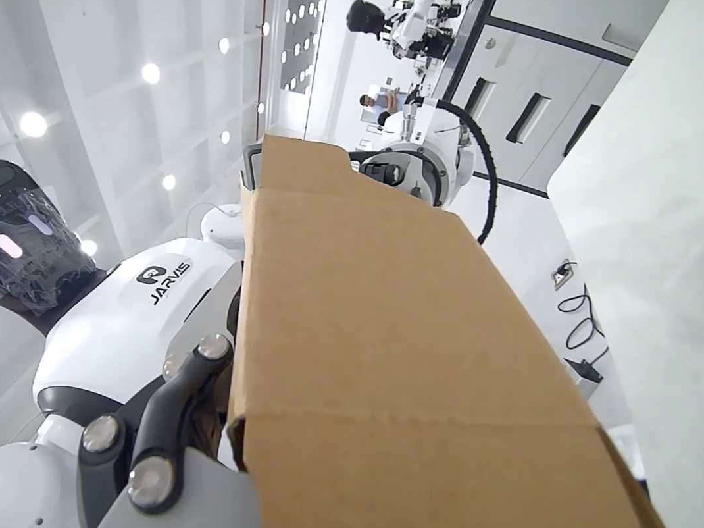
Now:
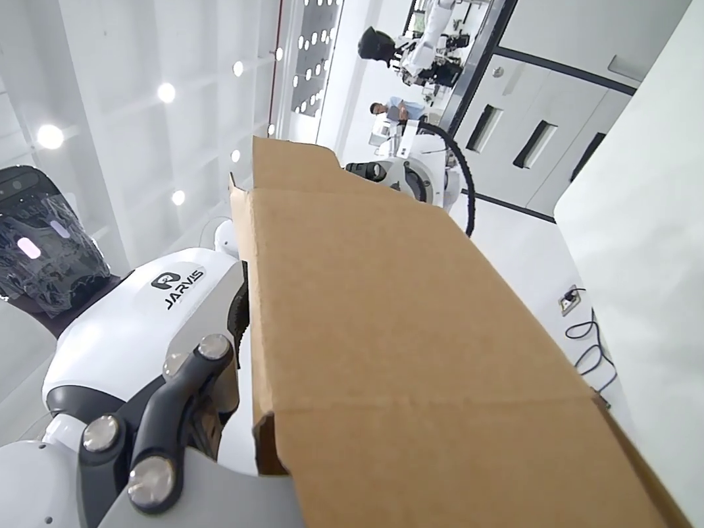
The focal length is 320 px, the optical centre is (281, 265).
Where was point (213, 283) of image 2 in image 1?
[200, 276]
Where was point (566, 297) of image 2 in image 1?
[559, 271]
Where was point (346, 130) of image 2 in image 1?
[337, 106]
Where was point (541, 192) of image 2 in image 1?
[534, 167]
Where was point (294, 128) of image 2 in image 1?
[284, 106]
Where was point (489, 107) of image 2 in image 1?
[481, 80]
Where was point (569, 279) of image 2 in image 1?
[562, 253]
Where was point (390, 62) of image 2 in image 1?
[380, 35]
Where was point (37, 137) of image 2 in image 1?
[20, 126]
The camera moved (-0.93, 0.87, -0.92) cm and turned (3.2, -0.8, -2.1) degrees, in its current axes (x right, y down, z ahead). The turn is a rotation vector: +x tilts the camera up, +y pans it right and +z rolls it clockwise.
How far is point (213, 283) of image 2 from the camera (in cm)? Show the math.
In image 1: (200, 276)
Lens distortion: small
With the camera's turn undone = (200, 276) rotated by (-3.2, 0.8, 2.1) degrees = (204, 291)
Disparity in x = 204 - 213 = -9 px, too small to triangulate
Estimated depth ~ 39.9 cm
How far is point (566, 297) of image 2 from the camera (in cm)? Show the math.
In image 1: (559, 271)
Lens distortion: too large to triangulate
Estimated depth ~ 136.3 cm
